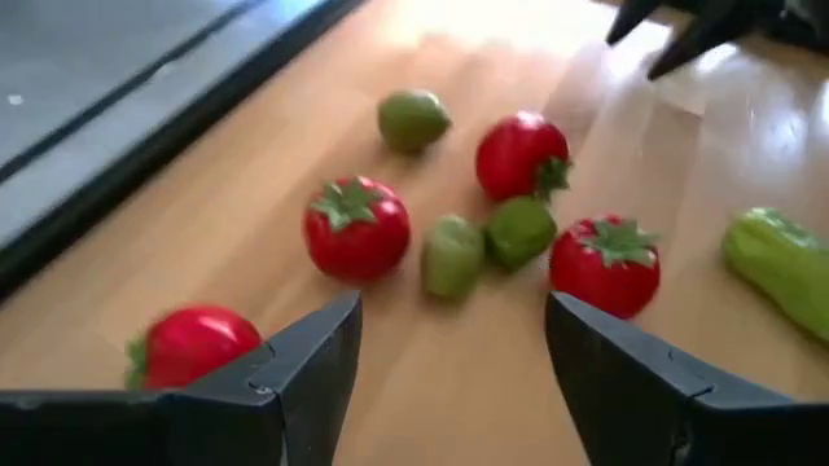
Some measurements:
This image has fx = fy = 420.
<question>When the tomato at column 605, row 254 is spotted before the round green fruit at column 412, row 117 during a straight side-to-side glance across the photo, toward which side, left or right, is the glance moving?</question>
<answer>left</answer>
<question>After turning the image 90 degrees counterclockwise, is the round green fruit at column 412, row 117 above or below the tomato at column 605, row 254?</question>
<answer>below</answer>
